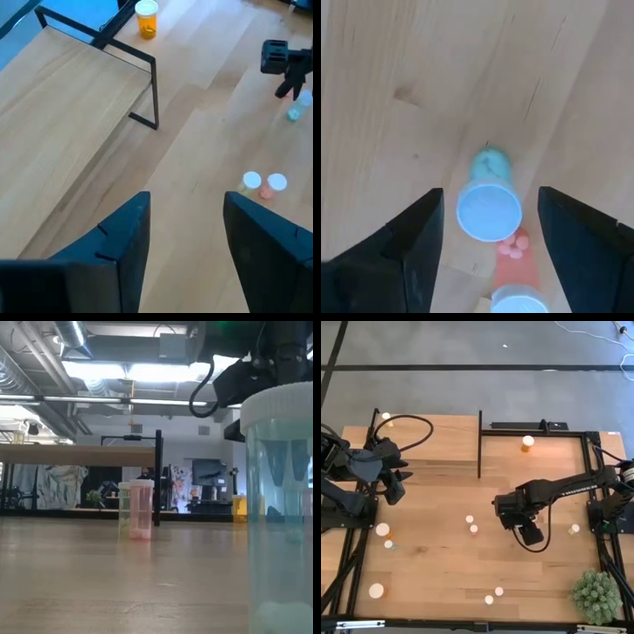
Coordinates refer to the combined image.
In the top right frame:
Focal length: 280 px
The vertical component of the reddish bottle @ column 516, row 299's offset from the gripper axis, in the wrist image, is 5.1 centimeters down.
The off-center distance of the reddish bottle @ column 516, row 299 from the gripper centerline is 1.3 centimeters to the right.
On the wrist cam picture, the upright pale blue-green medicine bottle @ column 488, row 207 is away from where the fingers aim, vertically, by 0.2 centimeters down.
